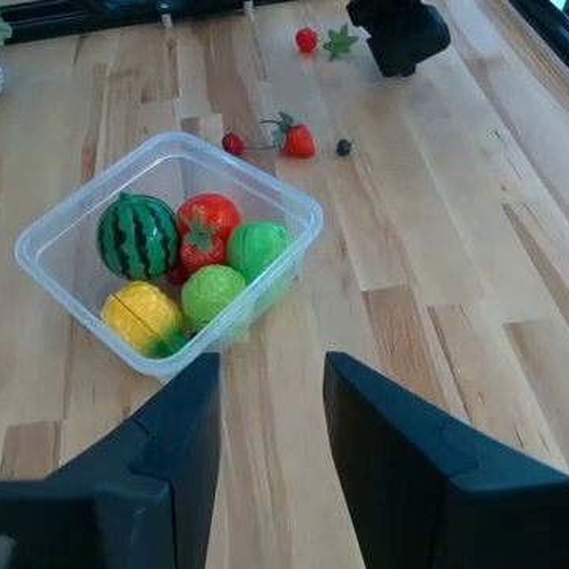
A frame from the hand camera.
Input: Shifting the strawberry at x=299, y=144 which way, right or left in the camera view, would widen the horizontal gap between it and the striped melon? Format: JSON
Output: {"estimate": "right"}
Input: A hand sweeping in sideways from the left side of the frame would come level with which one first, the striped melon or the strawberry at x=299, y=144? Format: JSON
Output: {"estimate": "the striped melon"}
